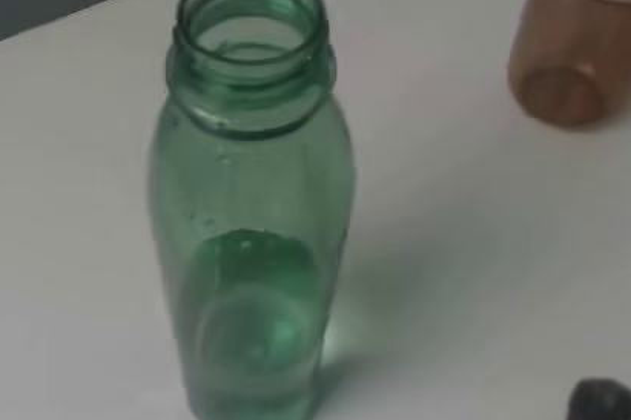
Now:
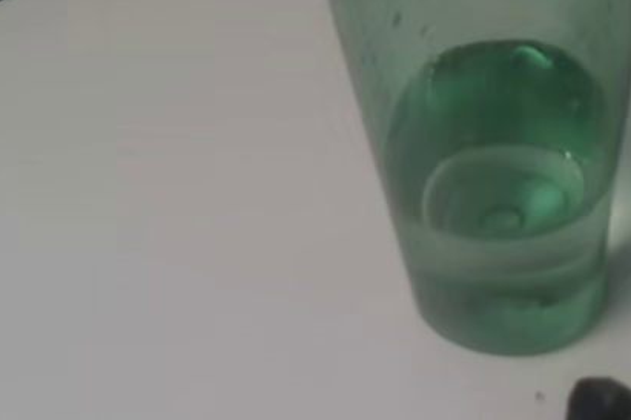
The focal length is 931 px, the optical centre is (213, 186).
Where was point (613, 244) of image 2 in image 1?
[324, 361]
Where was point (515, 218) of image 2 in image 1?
[261, 349]
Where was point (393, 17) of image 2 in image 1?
[191, 216]
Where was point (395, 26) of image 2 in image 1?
[191, 221]
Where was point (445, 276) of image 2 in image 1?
[208, 383]
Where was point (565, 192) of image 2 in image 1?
[294, 331]
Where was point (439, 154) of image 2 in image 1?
[213, 301]
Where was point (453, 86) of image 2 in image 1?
[226, 261]
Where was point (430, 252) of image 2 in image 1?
[199, 365]
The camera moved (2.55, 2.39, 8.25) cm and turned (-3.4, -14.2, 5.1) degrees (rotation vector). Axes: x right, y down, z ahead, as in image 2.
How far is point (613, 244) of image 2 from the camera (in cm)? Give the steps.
Same point in image 1: (324, 361)
Lens distortion: small
Without the rotation = (324, 361) rotated by (3.4, 14.2, -5.1) degrees = (582, 292)
Parallax in y = 292 - 244 = 48 px
Pixels from centre = 292 - 186 = 106 px
Depth = (focal length * move down - pixels from centre * move ahead) / parallax = (931 * 2.39 - 106 * 8.25) / 48 = (2225.09 - 874.5) / 48 = 1350.59 / 48 = 28.1 cm
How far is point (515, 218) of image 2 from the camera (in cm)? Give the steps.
Same point in image 1: (261, 349)
Lens distortion: small
Without the rotation = (261, 349) rotated by (3.4, 14.2, -5.1) degrees = (511, 283)
Parallax in y = 283 - 218 = 65 px
Pixels from centre = 283 - 186 = 97 px
Depth = (focal length * move down - pixels from centre * move ahead) / parallax = (931 * 2.39 - 97 * 8.25) / 65 = (2225.09 - 800.25) / 65 = 1424.84 / 65 = 21.9 cm
